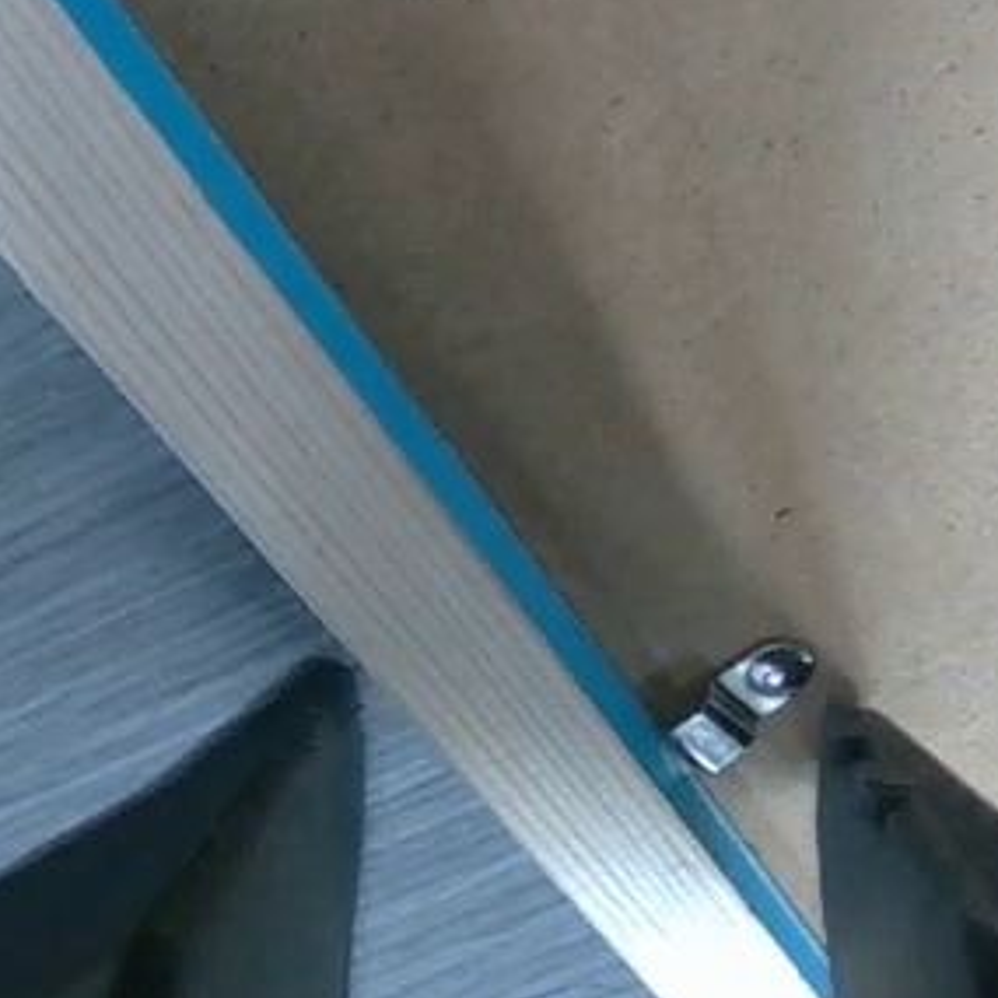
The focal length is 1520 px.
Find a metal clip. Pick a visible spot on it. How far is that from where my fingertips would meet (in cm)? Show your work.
Where the fingertips would meet: pixel (597, 726), depth: about 14.9 cm
Metal clip: pixel (758, 684), depth: about 15.4 cm
Forward = object depth - fingertip depth = 15.4 - 14.9 = 0.5 cm
Right of the fingertips: about 1.6 cm
Down from the fingertips: about -0.4 cm
Distance = sqrt(forward^2 + right^2 + down^2) = sqrt(0.5^2 + 1.6^2 + (-0.4)^2) = 1.7 cm
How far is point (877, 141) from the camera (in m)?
0.123
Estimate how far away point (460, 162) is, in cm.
12.0
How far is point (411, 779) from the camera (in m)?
0.164
